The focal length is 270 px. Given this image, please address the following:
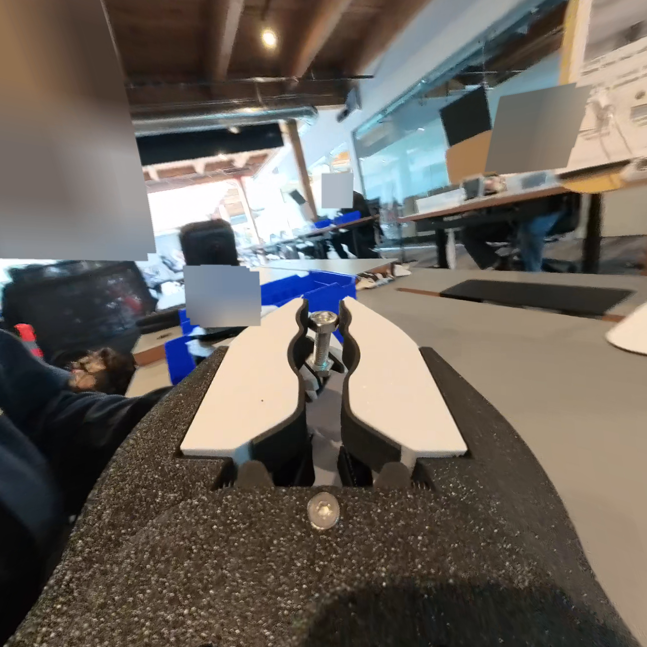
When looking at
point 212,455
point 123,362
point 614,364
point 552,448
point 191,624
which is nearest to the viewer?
point 191,624

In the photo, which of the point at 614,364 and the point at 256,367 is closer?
the point at 256,367

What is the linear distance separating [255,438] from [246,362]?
1.10 inches

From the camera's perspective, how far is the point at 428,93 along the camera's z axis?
4.114 metres

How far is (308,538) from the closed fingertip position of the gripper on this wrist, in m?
0.108

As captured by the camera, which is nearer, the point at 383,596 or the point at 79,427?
the point at 383,596

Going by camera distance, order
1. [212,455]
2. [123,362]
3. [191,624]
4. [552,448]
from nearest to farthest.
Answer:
[191,624], [212,455], [552,448], [123,362]

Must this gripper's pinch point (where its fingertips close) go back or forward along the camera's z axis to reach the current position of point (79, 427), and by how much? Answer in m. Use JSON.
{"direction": "forward", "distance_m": 0.117}

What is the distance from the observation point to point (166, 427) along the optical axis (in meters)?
0.067

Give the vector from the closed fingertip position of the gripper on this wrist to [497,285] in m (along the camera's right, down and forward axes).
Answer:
(0.335, -0.063, 0.380)

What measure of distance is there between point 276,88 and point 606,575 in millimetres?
5931

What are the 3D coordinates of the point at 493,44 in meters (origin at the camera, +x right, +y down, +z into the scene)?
(2.048, -3.353, 3.264)

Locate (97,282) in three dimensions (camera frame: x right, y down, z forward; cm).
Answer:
(-102.7, -18.6, 123.2)

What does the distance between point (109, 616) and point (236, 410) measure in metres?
0.039

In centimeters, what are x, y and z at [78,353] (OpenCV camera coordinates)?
(-99.7, 12.4, 110.2)

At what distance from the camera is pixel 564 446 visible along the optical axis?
0.644 feet

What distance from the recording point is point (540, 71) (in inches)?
122.40

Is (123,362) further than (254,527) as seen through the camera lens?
Yes

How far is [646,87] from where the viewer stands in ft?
0.844

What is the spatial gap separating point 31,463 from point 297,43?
5.357m

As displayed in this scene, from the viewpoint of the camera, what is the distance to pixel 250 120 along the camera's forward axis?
13.918 ft

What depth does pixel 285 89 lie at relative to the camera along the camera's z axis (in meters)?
4.503

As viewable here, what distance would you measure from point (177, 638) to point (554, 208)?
1.945 metres

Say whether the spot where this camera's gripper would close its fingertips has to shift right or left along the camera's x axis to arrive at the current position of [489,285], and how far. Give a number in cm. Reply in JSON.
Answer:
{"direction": "right", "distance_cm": 32.5}

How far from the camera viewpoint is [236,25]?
294.4 centimetres

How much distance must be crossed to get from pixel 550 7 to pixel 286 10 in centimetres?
289.2

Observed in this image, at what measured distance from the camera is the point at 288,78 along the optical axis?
4.083m
